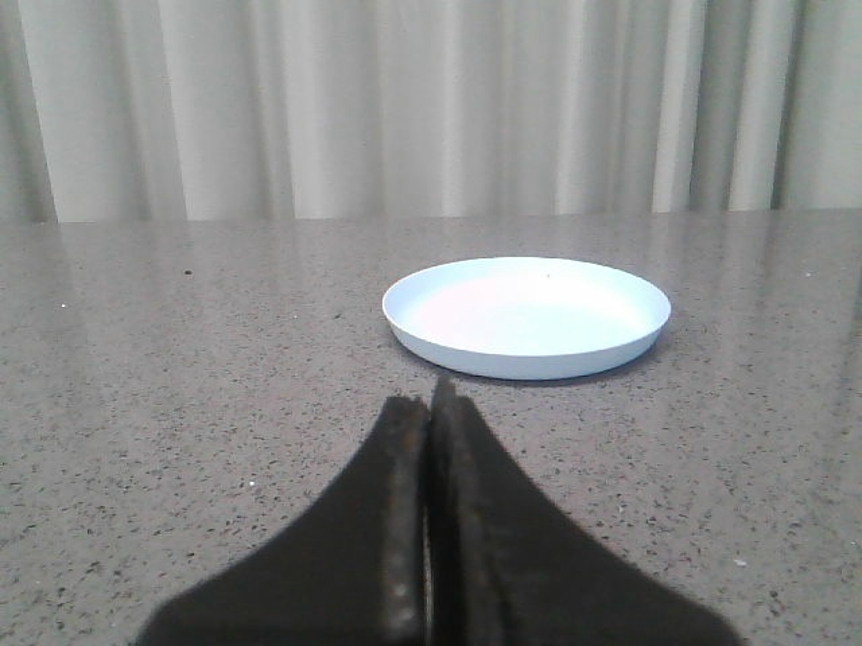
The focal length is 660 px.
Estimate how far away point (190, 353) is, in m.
0.413
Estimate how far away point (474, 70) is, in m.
0.712
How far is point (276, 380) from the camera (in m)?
0.376
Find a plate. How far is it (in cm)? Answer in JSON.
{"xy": [524, 316], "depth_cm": 45.8}
